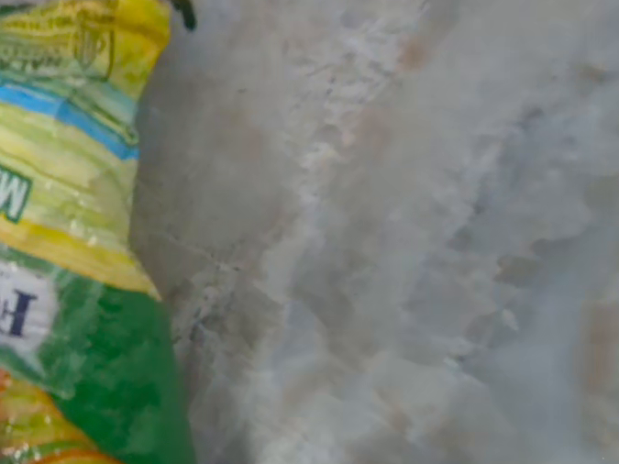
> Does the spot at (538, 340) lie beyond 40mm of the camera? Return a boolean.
true
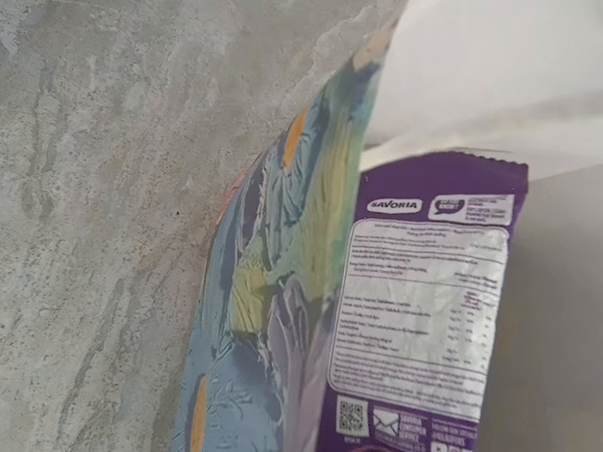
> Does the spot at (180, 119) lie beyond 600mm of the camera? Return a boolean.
false
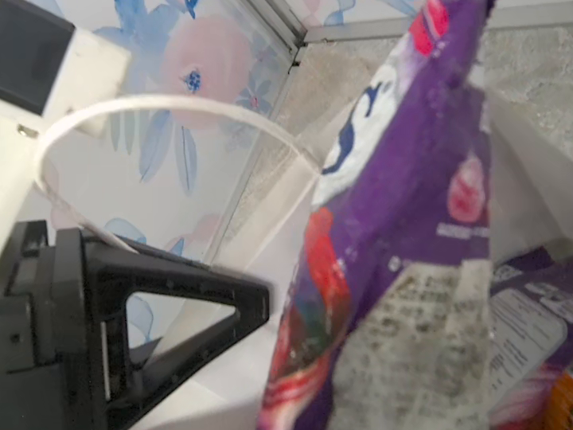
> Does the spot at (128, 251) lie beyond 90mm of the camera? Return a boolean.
true
